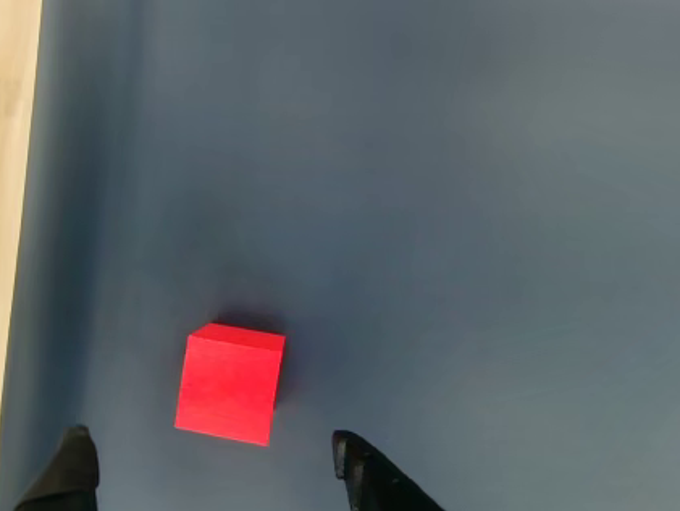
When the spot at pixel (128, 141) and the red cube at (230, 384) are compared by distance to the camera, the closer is the red cube at (230, 384).
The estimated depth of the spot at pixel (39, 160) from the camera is 15.9 centimetres.
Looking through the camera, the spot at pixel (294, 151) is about 17.8 centimetres away.
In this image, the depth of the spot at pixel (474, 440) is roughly 19.4 centimetres.
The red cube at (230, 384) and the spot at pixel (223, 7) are 15.7 centimetres apart.
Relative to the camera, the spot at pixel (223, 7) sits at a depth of 17.1 centimetres.
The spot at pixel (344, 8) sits 17.8 centimetres from the camera.
